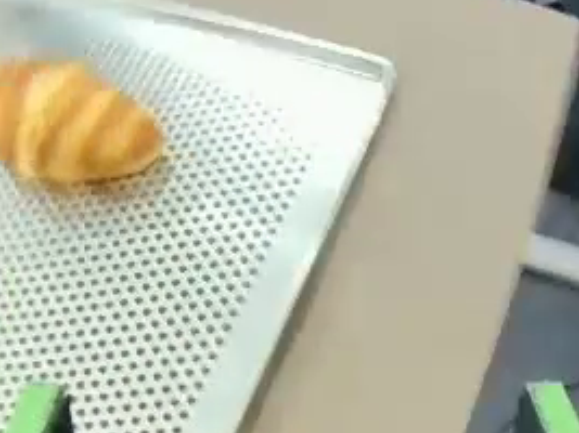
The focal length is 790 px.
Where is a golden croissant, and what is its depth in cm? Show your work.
Location: (48, 117)
Edges: (59, 63), (59, 185)
Size in pixels = 185 − 63 = 122 px
Physical size ≈ 6.8 cm
Depth = focal length × physical size ÷ size in pixels = 790 × 6.8 ÷ 122 = 44.0 cm
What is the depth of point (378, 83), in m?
0.455
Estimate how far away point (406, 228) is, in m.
0.409
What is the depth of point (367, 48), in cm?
47.0
